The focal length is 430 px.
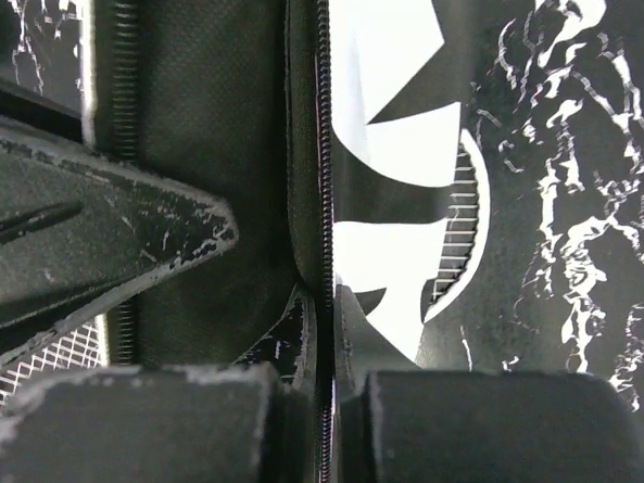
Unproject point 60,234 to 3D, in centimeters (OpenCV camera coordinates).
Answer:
(-5.3, -0.1, 8.6)

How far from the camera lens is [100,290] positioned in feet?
0.309

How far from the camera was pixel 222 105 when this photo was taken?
4.39 inches

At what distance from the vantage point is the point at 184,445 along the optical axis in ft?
0.102

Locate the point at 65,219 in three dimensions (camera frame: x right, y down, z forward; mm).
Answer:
(-51, -4, 86)

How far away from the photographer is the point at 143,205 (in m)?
0.092

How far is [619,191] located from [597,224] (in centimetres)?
2.4

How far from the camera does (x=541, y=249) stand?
0.898ft

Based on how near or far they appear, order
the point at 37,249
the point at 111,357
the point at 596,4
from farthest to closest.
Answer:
the point at 596,4
the point at 111,357
the point at 37,249

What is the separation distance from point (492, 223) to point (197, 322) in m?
0.213

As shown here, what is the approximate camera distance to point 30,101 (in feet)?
0.317

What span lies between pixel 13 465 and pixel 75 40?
32.7 cm

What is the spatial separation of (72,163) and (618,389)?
1.116 ft

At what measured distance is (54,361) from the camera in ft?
1.044

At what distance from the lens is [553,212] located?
10.62 inches

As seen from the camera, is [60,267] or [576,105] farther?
[576,105]

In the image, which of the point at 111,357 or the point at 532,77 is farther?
the point at 532,77

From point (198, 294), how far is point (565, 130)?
0.818 ft

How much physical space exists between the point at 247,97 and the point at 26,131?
53mm

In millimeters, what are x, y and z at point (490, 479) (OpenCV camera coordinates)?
(12, 17, 29)

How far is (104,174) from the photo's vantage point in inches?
3.40

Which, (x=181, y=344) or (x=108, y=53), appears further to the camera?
(x=181, y=344)

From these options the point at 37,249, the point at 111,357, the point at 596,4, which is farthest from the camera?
the point at 596,4
